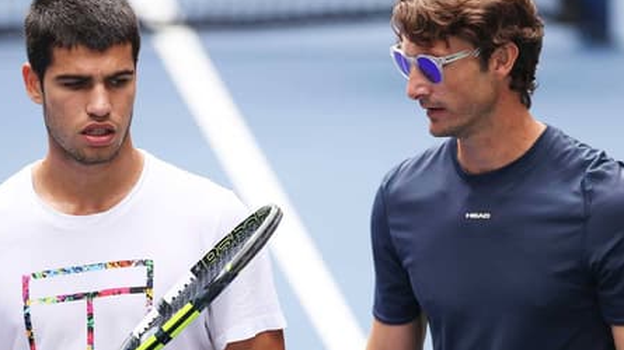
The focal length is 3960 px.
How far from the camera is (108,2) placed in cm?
978

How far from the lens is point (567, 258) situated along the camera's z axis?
31.5 ft

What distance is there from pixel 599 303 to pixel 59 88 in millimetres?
1427

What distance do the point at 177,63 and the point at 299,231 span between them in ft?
20.8

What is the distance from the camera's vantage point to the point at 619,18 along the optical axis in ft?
96.3

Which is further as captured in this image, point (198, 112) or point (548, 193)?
point (198, 112)

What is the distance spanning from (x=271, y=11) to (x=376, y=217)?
18.7 metres

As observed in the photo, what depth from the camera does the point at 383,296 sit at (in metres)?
10.3

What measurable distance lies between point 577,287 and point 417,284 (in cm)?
60

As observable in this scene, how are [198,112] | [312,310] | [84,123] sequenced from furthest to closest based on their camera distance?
1. [198,112]
2. [312,310]
3. [84,123]

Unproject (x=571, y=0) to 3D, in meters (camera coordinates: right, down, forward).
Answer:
(1.87, -1.26, 28.56)

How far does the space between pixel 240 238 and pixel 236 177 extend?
1287 centimetres

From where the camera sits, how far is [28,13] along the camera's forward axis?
32.5ft

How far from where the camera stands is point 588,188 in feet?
31.6

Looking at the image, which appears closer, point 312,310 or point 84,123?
point 84,123

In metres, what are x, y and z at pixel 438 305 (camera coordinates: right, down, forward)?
(0.32, 0.33, 9.93)

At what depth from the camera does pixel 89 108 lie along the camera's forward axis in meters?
9.59

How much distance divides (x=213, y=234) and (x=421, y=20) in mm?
743

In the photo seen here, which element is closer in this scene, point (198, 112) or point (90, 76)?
point (90, 76)

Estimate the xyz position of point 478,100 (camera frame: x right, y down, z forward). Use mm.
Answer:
(414, -186, 9823)

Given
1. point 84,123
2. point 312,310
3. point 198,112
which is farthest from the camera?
point 198,112

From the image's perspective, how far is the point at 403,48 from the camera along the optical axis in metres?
9.92

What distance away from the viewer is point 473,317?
32.2 feet
